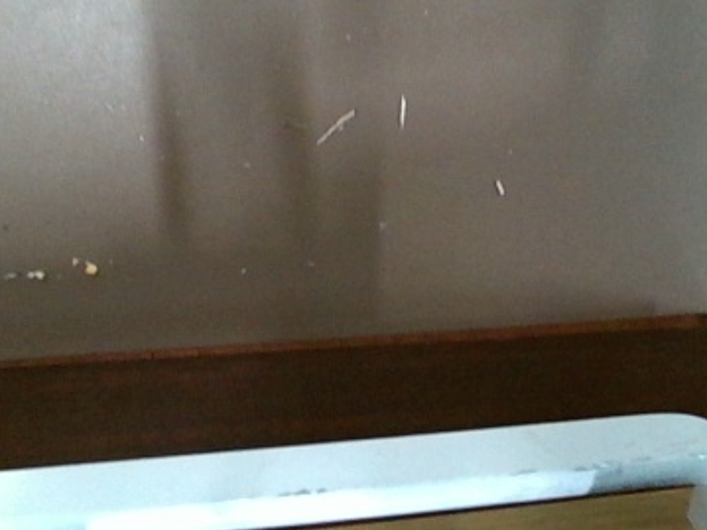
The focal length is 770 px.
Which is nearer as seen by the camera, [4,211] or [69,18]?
[69,18]

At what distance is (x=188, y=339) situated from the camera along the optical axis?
0.29m

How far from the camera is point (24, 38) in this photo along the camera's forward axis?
233 mm

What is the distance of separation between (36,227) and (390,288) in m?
0.13

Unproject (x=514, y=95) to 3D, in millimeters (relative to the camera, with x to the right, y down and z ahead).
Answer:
(55, -58, 257)

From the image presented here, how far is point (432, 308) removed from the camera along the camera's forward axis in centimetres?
29.9

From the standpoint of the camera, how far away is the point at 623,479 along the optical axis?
14.9 cm

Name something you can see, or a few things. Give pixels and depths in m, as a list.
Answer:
- white bar handle (306, 487): 0.142 m

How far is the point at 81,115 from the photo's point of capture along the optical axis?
0.810 feet

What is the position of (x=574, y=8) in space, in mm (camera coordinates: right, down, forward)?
(72, -83, 244)

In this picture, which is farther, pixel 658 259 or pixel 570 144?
pixel 658 259

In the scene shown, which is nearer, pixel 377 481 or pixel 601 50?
pixel 377 481

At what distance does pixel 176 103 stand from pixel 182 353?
0.10 m

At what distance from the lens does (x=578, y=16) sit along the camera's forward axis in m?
0.25

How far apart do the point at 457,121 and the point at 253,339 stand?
11.4 cm

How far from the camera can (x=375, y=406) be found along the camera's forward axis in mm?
263

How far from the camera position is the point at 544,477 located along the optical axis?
146mm

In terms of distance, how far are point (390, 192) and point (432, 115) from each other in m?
0.03
